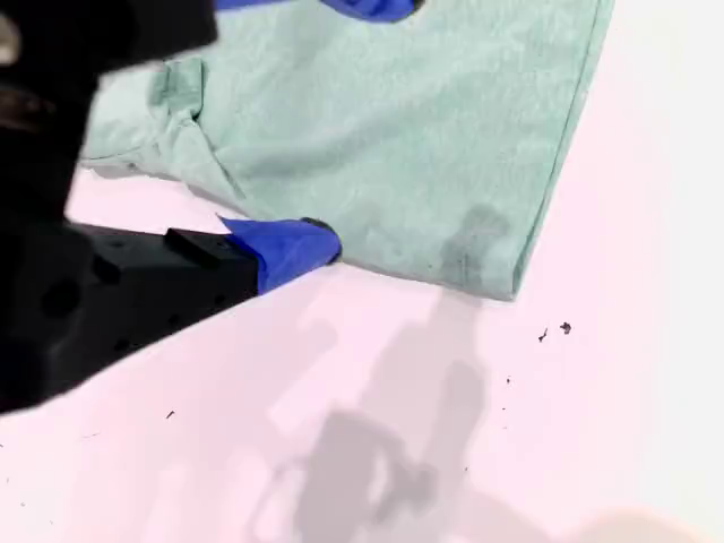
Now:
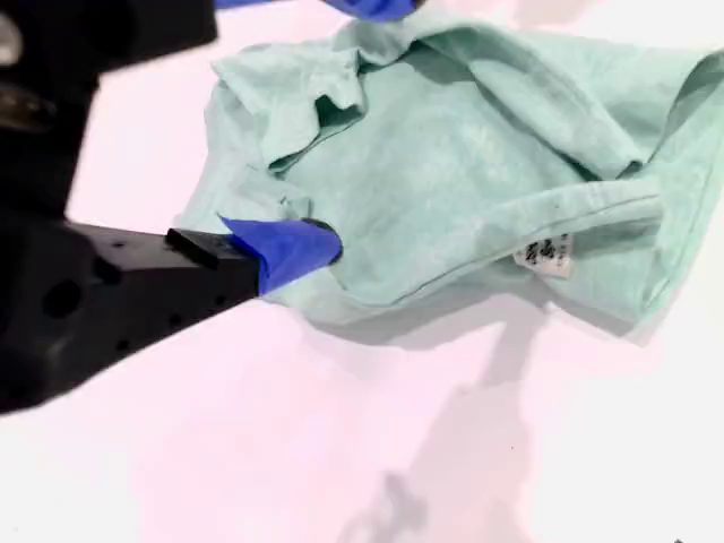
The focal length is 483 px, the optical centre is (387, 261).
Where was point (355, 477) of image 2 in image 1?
[242, 381]
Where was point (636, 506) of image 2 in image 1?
[500, 380]
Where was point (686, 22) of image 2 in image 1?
out of view
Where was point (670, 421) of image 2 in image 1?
[541, 292]
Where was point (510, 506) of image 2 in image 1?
[384, 394]
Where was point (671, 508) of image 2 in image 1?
[532, 379]
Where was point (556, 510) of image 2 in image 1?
[425, 393]
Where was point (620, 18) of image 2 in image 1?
out of view
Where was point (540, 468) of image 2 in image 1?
[416, 352]
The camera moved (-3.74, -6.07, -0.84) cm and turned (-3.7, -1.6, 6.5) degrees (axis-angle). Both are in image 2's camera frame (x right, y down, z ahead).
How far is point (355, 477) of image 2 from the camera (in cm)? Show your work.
Same point in image 1: (242, 381)
Lens distortion: too large to triangulate
Depth ≈ 23.1 cm
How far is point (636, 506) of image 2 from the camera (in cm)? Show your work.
Same point in image 1: (500, 380)
Lens distortion: too large to triangulate
Depth ≈ 16.2 cm
